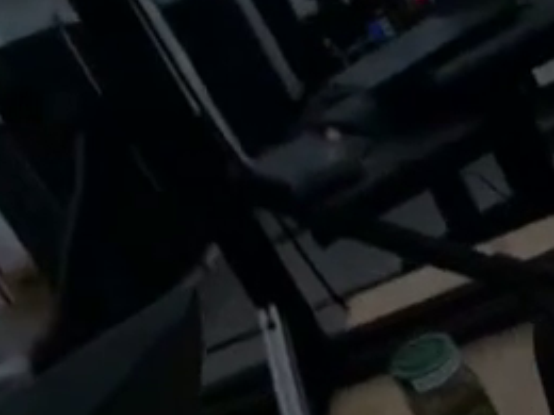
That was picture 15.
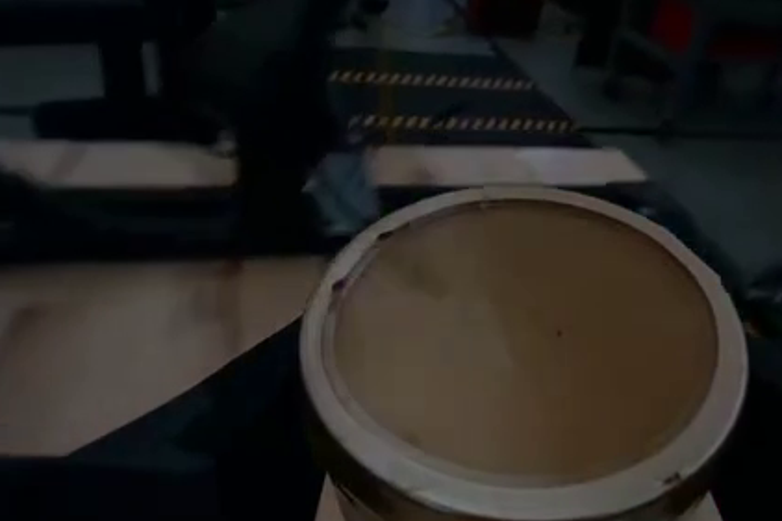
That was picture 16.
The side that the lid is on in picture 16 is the right.
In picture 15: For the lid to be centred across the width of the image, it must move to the left.
